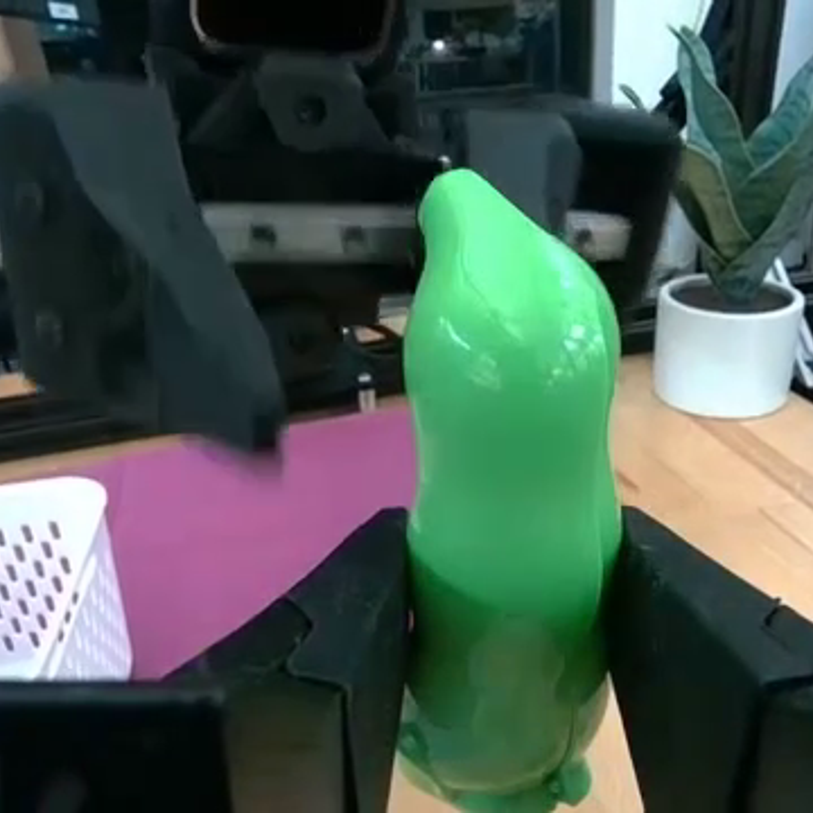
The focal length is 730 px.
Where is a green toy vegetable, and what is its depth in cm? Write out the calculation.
Pixel: (506, 430)
Edge pixels: (417, 490), (616, 494)
Size in pixels = √((616 - 417)² + (494 - 490)²) = 199 px
Actual size ≈ 2.4 cm
Distance from the camera = focal length × actual size / size in pixels = 730 × 2.4 / 199 = 8.8 cm
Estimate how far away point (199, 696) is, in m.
0.035
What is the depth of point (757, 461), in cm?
44.2
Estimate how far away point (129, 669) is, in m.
0.310
